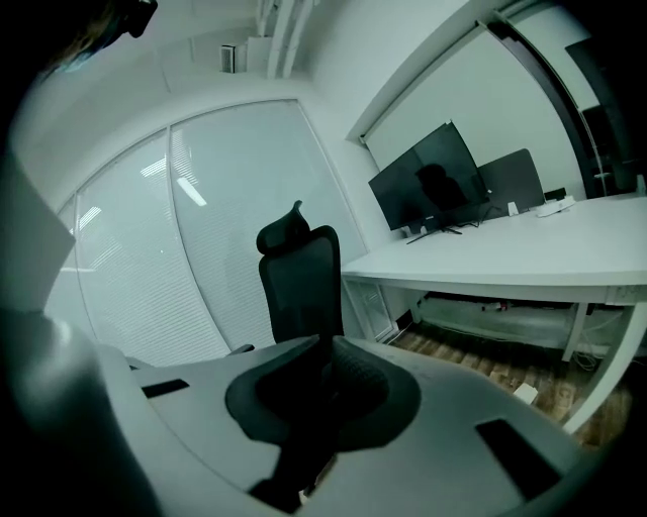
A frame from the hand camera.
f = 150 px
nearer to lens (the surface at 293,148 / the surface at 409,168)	The surface at 409,168
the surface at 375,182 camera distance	929 mm
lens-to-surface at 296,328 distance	658 mm
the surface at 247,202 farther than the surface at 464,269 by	619 mm
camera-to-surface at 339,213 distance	1154 mm
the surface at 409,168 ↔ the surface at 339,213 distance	598 mm
